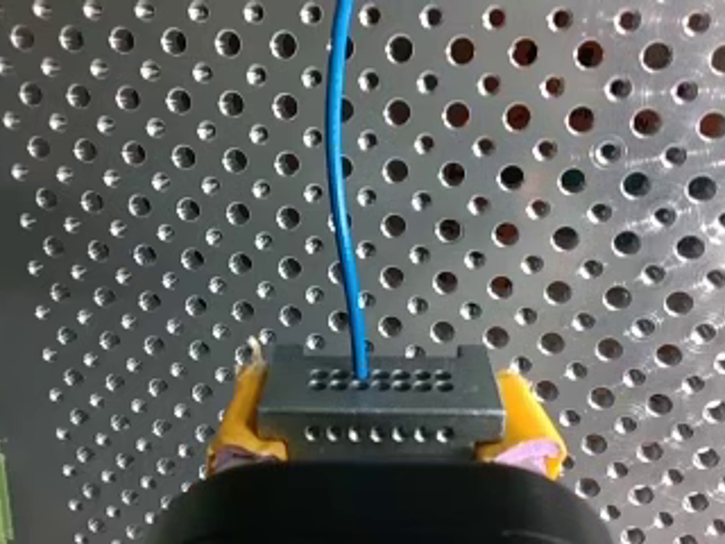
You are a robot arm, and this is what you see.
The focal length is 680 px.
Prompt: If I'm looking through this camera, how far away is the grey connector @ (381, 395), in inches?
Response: approximately 4.4 in

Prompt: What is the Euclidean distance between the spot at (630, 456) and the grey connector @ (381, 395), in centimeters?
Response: approximately 18.4 cm

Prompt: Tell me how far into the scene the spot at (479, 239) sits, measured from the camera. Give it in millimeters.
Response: approximately 244 mm

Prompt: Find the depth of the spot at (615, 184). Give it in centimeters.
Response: approximately 22.8 cm

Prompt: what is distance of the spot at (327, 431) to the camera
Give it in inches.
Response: approximately 4.4 in

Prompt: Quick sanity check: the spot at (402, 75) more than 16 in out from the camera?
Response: no

